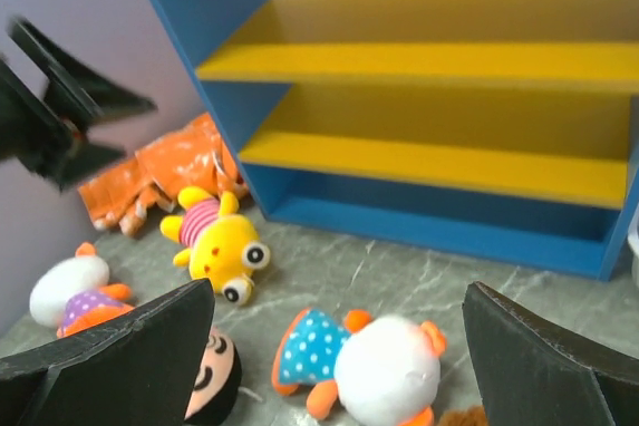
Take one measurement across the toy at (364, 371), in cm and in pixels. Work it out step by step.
True span ≈ 17.9 cm
Endpoints: (275, 356), (438, 385)
Span in the image = √((438 − 275)² + (385 − 356)²) = 166 px
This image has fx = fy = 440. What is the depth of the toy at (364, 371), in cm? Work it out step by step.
Depth = focal length × true span ÷ span in the image = 440 × 17.9 ÷ 166 = 47.4 cm
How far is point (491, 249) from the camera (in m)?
0.590
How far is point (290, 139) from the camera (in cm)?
62.4
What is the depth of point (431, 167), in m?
0.526
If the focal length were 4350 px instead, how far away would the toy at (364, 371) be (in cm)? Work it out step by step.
Depth = focal length × true span ÷ span in the image = 4350 × 17.9 ÷ 166 = 469.1 cm
